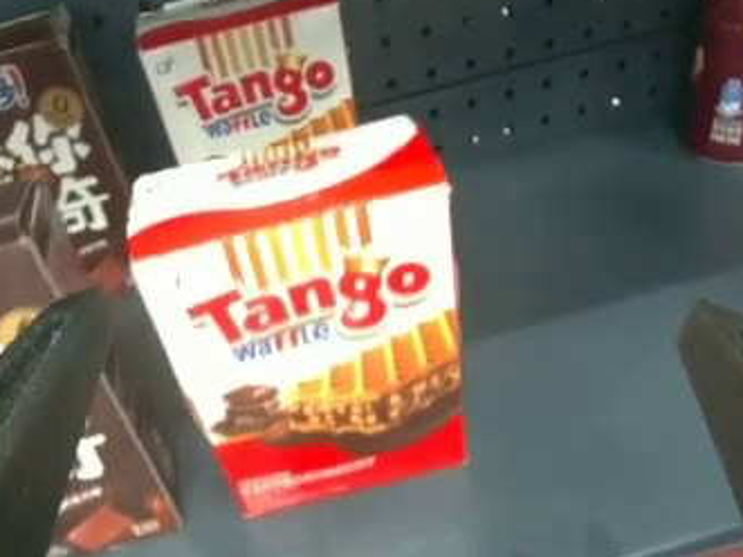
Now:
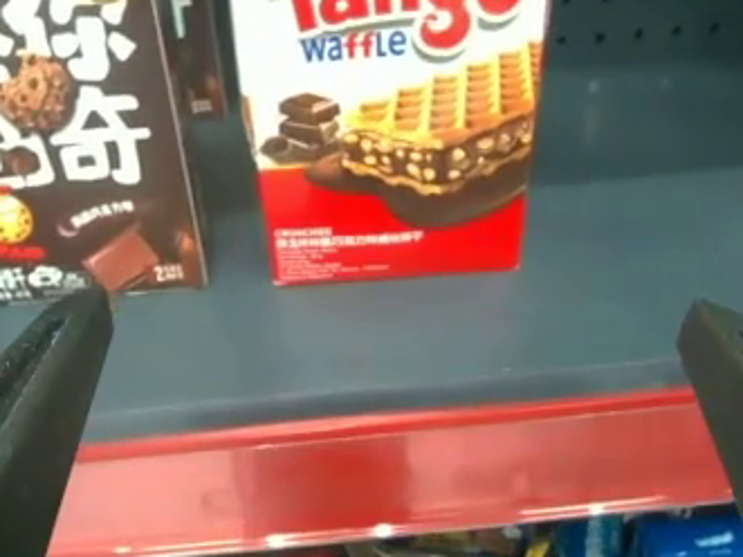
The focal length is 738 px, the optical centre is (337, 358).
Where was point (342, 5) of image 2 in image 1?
[264, 318]
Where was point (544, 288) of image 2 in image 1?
[493, 484]
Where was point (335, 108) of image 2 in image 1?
[274, 390]
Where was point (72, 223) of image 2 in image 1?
hidden
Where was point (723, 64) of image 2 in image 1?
[629, 138]
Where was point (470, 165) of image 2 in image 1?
[407, 404]
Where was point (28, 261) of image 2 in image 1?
hidden
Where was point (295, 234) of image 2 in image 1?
[257, 481]
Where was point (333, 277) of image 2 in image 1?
[298, 502]
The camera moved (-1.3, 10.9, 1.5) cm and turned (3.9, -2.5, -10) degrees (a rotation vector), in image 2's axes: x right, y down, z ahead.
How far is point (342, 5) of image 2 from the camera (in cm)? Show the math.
Match in image 1: (264, 318)
Lens distortion: small
Without the rotation = (264, 318) rotated by (-3.9, 2.5, 10) degrees = (300, 359)
Shift in y = 359 - 5 = 354 px
Pixels from centre = 359 - 358 = 1 px
Depth = (focal length × move down - pixels from centre × move ahead) / shift = (738 × 10.9 - 1 × 1.5) / 354 = (8044.2 - 1.5) / 354 = 8042.7 / 354 = 22.7 cm
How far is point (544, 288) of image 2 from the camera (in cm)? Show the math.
Match in image 1: (493, 484)
Lens distortion: small
Without the rotation = (493, 484) rotated by (-3.9, 2.5, 10) degrees = (500, 566)
Shift in y = 566 - 288 = 278 px
Pixels from centre = 566 - 358 = 208 px
Depth = (focal length × move down - pixels from centre × move ahead) / shift = (738 × 10.9 - 208 × 1.5) / 278 = (8044.2 - 312) / 278 = 7732.2 / 278 = 27.8 cm
